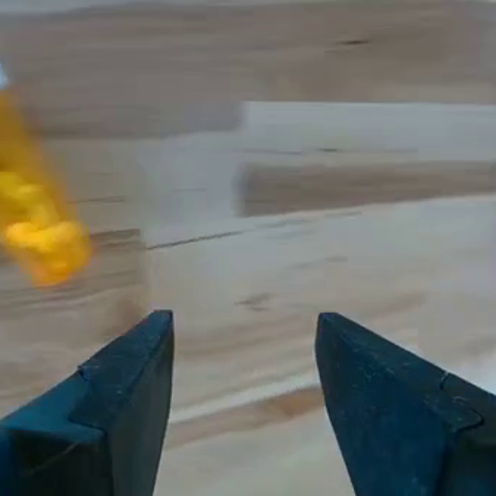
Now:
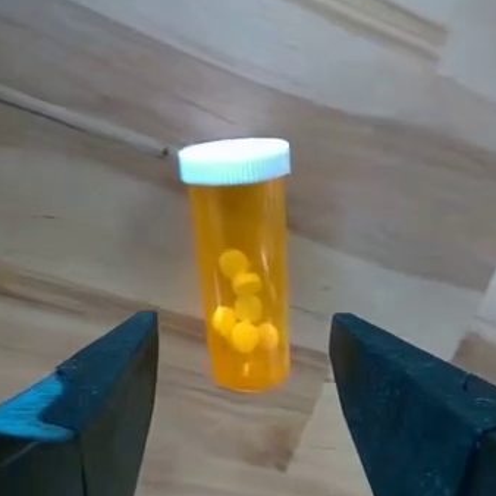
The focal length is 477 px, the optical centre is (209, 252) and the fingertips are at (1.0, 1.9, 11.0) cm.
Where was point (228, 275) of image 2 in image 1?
[2, 194]
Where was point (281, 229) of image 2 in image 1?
[24, 138]
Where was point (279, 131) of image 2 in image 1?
out of view
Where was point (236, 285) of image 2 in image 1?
[18, 200]
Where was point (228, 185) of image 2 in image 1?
out of view
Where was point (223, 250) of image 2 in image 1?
out of view
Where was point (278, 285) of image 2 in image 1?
[48, 187]
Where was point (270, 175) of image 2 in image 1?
out of view
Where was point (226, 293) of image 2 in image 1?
[10, 211]
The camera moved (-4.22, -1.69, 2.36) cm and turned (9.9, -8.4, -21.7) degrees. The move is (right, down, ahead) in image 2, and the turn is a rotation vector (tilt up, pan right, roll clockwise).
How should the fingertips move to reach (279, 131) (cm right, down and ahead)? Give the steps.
Match in image 1: out of view, so can't triangulate
Depth ≈ 13.3 cm
Right of the camera = (x - centre x) * depth / focal length = (279 - 209) * 13.3 / 477 = 2.0 cm
Down from the camera = (y - centre y) * depth / focal length = (131 - 252) * 13.3 / 477 = -3.4 cm
Offset = (right, down, depth) - fingertips = (2.0, -3.4, 13.3) - (1.0, 1.9, 11.0) = (1.0, -5.3, 2.3) cm
Would closing now pinch that exact spot? no
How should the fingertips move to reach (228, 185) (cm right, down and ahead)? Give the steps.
Match in image 1: out of view, so can't triangulate
Depth ≈ 11.1 cm
Right of the camera = (x - centre x) * depth / focal length = (228 - 209) * 11.1 / 477 = 0.4 cm
Down from the camera = (y - centre y) * depth / focal length = (185 - 252) * 11.1 / 477 = -1.6 cm
Offset = (right, down, depth) - fingertips = (0.4, -1.6, 11.1) - (1.0, 1.9, 11.0) = (-0.6, -3.5, 0.1) cm
Would closing now pinch that exact spot? no
